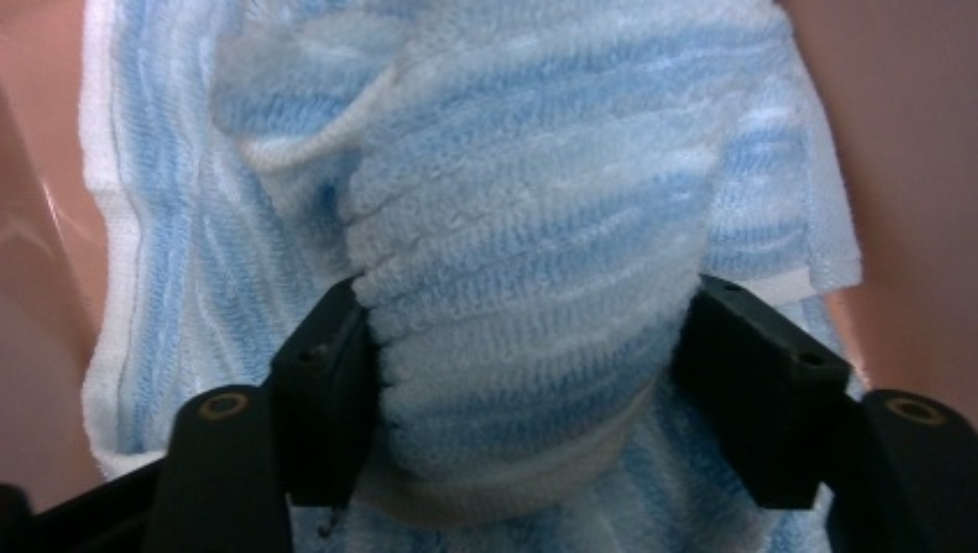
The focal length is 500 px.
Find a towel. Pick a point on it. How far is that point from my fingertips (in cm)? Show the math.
Where the fingertips would meet: at (531, 310), depth ≈ 11.4 cm
Towel: at (531, 197), depth ≈ 7.4 cm
Ahead = object depth - fingertip depth = 7.4 - 11.4 = -4.0 cm
Right of the fingertips ≈ -0.3 cm
Down from the fingertips ≈ -1.9 cm
Distance = sqrt(ahead^2 + right^2 + down^2) = sqrt((-4.0)^2 + (-0.3)^2 + (-1.9)^2) = 4.4 cm
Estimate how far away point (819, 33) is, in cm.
9.3
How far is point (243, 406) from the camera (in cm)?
6.5
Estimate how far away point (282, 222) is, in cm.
9.6
